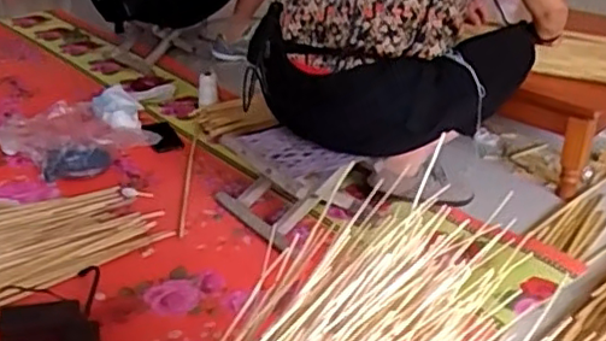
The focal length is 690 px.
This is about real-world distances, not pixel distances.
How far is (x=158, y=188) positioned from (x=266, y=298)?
35.37 inches

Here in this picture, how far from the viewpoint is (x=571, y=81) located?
5.257ft

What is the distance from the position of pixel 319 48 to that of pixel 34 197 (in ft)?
2.36

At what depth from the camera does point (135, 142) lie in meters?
1.72

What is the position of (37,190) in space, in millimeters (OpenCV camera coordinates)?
(-600, 47, 1522)

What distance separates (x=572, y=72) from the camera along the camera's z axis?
64.00 inches

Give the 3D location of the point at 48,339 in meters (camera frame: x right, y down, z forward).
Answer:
(-0.426, 0.284, 1.135)

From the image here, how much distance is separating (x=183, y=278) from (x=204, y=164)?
0.47 m

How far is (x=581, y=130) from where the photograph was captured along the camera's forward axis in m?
1.57

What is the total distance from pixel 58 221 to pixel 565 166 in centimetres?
111.5

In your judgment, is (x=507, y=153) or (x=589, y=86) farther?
(x=507, y=153)

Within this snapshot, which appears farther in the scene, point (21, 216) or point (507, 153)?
point (507, 153)

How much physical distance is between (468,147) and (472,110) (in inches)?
13.83

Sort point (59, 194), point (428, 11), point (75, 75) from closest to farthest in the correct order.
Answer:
point (428, 11)
point (59, 194)
point (75, 75)

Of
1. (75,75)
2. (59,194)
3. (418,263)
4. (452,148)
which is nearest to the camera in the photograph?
(418,263)

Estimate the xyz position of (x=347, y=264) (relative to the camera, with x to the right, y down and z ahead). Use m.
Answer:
(0.043, 0.093, 0.699)

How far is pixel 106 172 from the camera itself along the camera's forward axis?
1.60 meters

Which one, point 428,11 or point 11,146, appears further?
point 11,146

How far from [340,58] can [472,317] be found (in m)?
0.76

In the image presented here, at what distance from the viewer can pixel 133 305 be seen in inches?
48.16

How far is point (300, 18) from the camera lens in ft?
4.64

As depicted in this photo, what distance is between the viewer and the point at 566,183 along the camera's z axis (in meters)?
1.64

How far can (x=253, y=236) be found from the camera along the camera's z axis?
1.45 metres
